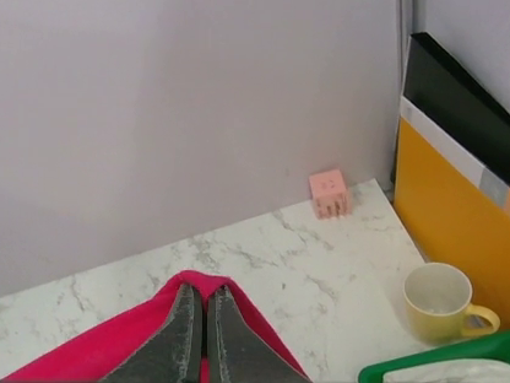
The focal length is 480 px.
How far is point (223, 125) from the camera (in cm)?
77.1
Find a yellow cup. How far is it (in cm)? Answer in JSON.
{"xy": [439, 292], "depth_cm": 64.3}
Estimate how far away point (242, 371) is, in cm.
8.1
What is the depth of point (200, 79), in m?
0.709
